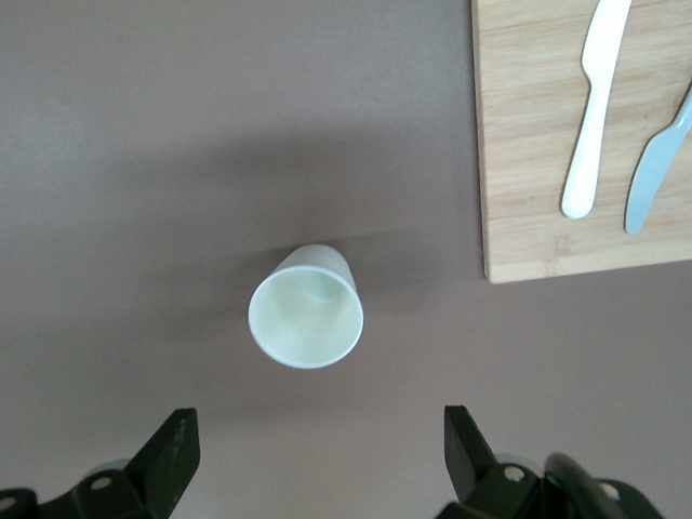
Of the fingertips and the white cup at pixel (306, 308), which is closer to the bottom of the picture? the fingertips
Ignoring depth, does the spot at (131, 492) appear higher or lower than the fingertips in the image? lower
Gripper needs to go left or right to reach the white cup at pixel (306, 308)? left
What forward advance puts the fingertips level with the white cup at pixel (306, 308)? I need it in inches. 7.3 inches
